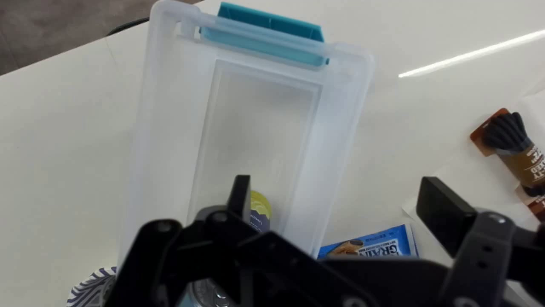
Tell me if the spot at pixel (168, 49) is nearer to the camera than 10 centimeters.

No

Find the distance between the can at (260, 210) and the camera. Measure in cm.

I'd say 34.7 centimeters.

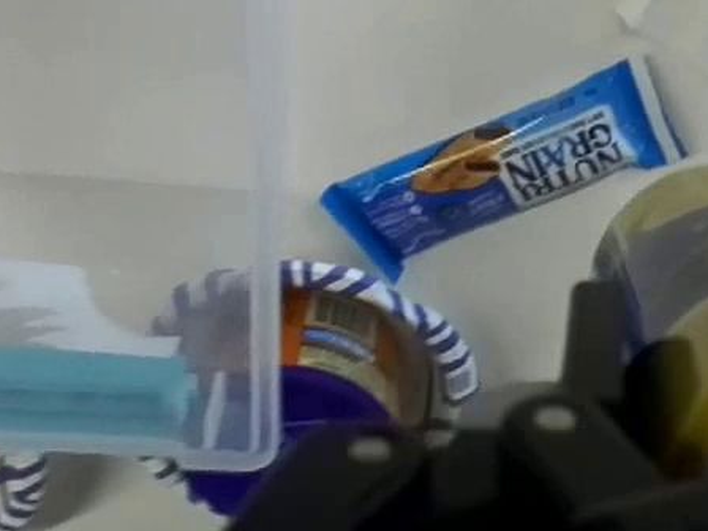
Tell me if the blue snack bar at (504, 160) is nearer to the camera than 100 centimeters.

Yes

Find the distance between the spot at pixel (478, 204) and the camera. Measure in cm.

I'd say 47.1 centimeters.

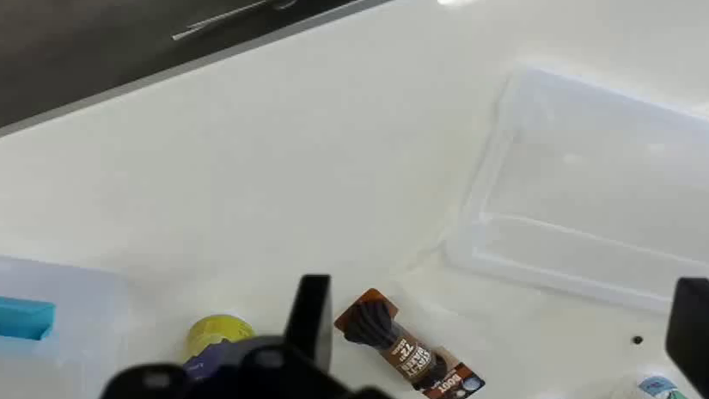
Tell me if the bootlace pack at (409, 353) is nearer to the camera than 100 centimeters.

Yes

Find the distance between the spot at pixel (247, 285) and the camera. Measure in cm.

I'd say 49.7 centimeters.

